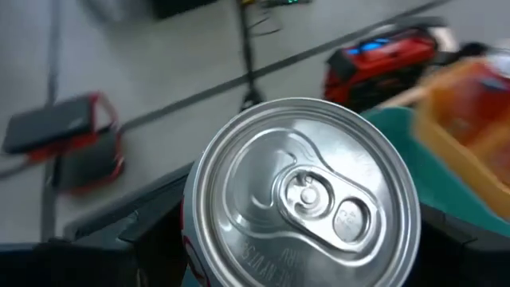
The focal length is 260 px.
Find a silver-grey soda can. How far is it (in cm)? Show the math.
Position in the image: (301, 206)
Endpoints: (185, 192), (415, 192)
Span in the image = 415 - 185 = 230 px
Physical span ≈ 6.7 cm
Depth = focal length × physical span / span in the image = 260 × 6.7 / 230 = 7.6 cm
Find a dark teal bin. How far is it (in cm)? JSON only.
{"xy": [445, 194], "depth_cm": 31.0}
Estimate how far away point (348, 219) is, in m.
0.073
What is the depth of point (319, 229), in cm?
7.0
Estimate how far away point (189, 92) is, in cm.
168.6
